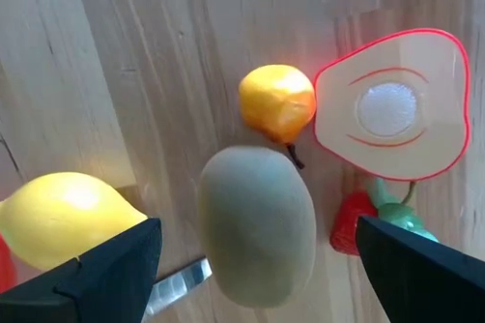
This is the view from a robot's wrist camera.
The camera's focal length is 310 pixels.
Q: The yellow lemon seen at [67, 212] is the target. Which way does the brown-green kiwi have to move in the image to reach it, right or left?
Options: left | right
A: left
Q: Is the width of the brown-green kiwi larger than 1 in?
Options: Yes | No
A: Yes
